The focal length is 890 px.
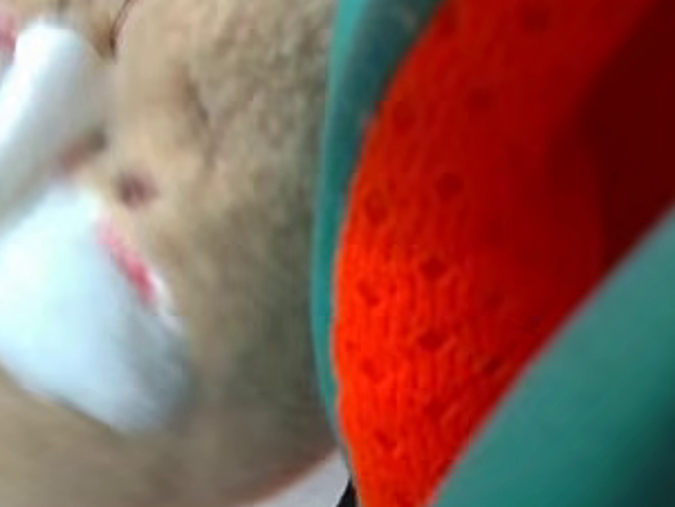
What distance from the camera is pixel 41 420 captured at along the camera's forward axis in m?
0.083

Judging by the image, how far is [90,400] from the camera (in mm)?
80

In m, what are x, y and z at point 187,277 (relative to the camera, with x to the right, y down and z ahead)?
(-0.013, 0.002, 0.077)

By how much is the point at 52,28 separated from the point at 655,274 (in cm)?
5.6

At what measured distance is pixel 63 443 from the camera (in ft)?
0.269

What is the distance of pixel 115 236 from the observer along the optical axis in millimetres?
78

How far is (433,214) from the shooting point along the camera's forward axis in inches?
2.45

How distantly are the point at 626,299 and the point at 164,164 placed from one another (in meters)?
0.042

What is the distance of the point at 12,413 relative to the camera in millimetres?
84

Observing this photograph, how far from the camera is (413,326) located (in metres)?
0.063

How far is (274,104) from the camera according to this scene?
0.257ft

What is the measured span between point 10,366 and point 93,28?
0.103 ft

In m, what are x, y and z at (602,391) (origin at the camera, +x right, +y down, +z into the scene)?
(0.018, 0.009, 0.057)

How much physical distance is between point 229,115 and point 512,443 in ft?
0.124

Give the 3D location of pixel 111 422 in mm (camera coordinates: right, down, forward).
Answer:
(-21, 15, 81)

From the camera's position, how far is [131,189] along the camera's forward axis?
0.260 feet
